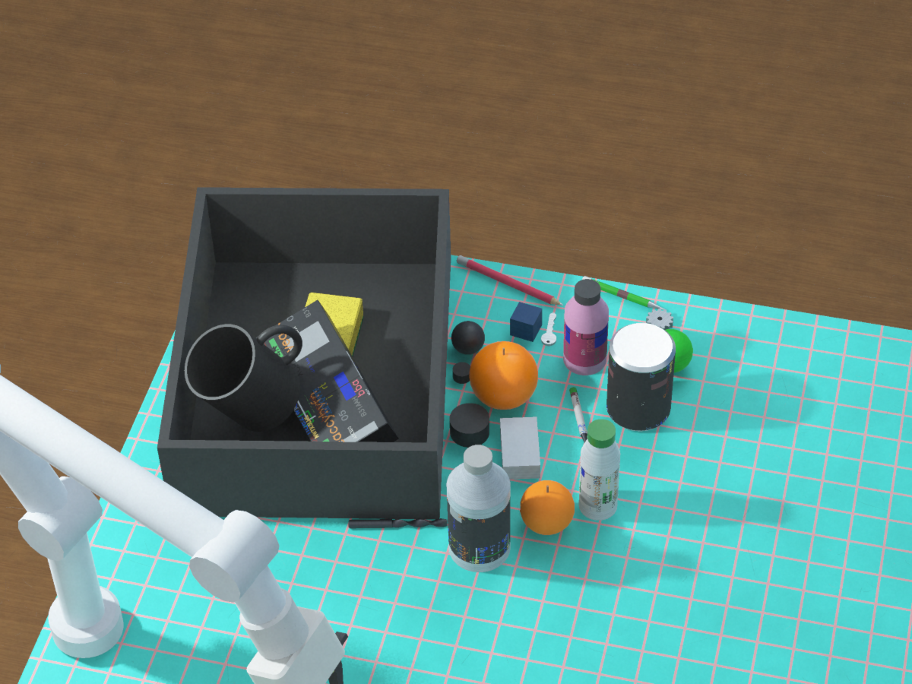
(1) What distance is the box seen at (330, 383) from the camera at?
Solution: 2.47 metres
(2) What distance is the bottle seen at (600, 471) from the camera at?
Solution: 2.37 metres
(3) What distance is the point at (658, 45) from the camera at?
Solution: 3.96 metres
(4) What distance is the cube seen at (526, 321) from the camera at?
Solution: 2.59 metres
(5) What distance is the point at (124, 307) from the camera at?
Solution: 3.56 metres
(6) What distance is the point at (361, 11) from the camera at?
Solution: 4.04 metres
